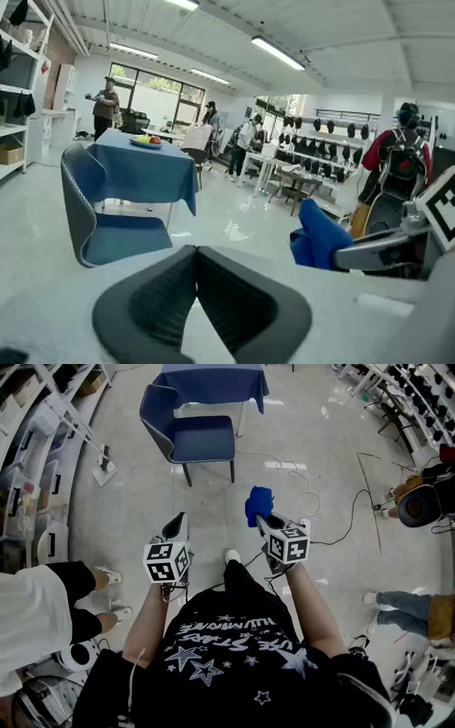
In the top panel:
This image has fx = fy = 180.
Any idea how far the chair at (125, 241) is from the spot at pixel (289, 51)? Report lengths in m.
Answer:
4.276 metres
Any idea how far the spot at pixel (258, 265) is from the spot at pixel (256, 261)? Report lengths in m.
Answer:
0.005 metres
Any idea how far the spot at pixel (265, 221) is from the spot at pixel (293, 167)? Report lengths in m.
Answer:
1.407 metres
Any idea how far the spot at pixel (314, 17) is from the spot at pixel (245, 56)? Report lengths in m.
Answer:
2.140 metres
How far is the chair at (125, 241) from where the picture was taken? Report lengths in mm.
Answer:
I'd say 732 millimetres.
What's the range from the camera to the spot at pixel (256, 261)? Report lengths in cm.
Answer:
The spot at pixel (256, 261) sits about 9.4 centimetres away.
